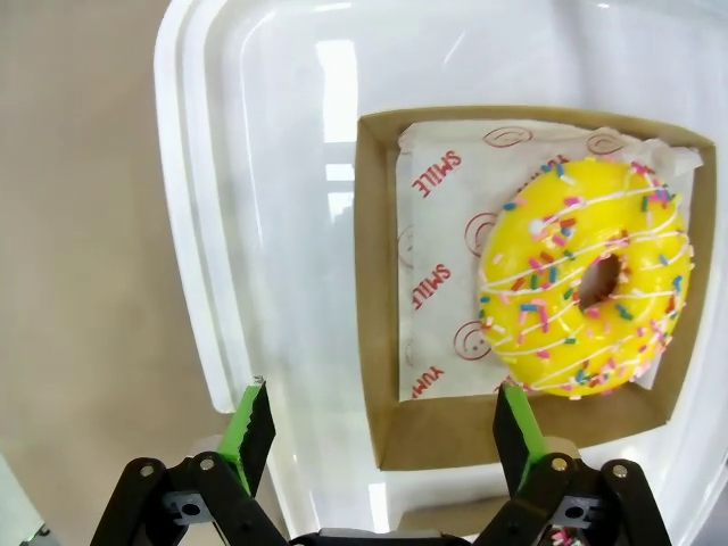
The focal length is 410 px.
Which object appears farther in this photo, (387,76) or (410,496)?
(410,496)

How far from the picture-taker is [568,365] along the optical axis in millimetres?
135

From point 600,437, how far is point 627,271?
0.248ft

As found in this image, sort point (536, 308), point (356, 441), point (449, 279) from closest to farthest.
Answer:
point (536, 308) < point (449, 279) < point (356, 441)

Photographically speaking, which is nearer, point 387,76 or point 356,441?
point 387,76

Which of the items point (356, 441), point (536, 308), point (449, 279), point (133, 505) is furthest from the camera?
point (356, 441)

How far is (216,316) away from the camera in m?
0.147

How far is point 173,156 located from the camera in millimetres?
127

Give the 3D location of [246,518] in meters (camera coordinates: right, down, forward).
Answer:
(-0.026, 0.051, 0.077)

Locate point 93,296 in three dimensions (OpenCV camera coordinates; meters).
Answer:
(-0.134, 0.007, 0.174)

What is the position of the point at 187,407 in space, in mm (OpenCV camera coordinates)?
(-90, 64, 191)

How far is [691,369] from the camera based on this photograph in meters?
0.172

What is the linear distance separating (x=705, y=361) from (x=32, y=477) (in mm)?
468

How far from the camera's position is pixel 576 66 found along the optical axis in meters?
0.132

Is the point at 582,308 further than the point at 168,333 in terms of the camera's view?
No

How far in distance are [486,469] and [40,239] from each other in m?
0.258

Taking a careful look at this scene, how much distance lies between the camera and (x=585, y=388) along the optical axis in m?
0.140

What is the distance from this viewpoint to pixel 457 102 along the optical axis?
5.46 inches

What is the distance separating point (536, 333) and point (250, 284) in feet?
0.352

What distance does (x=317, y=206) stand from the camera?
5.98 inches

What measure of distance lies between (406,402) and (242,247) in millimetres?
96

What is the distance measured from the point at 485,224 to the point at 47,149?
0.676ft

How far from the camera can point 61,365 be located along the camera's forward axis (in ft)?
0.614
